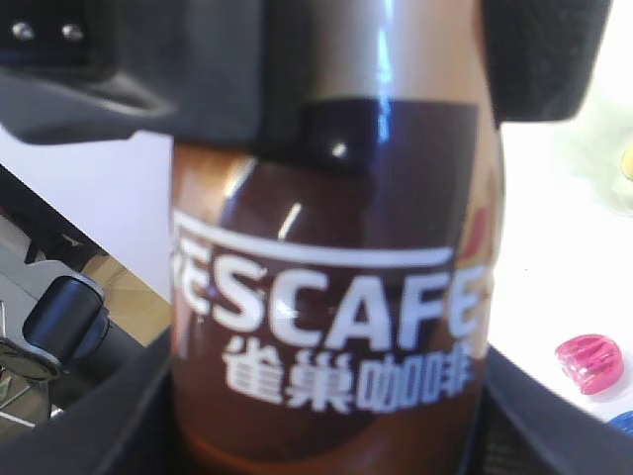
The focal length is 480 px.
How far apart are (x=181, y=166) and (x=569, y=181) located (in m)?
0.50

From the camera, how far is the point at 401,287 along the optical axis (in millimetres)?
67

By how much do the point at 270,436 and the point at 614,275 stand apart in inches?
16.20

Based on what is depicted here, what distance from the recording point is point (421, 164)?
0.07 meters

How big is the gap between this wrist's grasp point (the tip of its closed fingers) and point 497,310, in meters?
0.35

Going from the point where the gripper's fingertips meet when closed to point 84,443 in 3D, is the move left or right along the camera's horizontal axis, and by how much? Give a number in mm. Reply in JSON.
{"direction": "left", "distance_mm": 31}

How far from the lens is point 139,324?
287.4 centimetres

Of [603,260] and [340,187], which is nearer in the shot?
[340,187]

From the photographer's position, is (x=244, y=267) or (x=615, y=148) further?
(x=615, y=148)

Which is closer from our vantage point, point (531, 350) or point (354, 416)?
point (354, 416)

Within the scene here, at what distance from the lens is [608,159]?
471 mm

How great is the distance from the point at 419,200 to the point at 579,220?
0.45m

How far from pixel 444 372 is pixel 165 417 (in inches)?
1.90

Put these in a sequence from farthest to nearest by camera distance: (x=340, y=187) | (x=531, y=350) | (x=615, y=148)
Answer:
1. (x=615, y=148)
2. (x=531, y=350)
3. (x=340, y=187)

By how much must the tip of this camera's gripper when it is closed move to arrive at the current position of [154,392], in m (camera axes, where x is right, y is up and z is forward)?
(-0.026, -0.004, -0.040)

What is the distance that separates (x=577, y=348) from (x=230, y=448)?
0.35 metres

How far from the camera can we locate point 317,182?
6.4 centimetres

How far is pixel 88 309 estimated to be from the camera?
480mm

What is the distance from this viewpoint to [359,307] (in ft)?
0.22

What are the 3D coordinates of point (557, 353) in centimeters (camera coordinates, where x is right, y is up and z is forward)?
(17.7, -10.0, 36.1)

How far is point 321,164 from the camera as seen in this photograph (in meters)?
0.06

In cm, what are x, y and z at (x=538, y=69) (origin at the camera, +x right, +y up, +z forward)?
(3.1, 2.1, 6.9)

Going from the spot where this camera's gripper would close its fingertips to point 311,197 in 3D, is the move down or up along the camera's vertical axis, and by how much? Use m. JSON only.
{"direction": "up", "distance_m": 0.028}

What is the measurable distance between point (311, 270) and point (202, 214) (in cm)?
1.8

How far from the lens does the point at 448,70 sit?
65 mm

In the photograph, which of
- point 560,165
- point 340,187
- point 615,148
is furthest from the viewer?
point 615,148

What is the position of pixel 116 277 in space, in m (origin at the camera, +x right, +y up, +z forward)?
(-1.440, -0.425, 3.479)
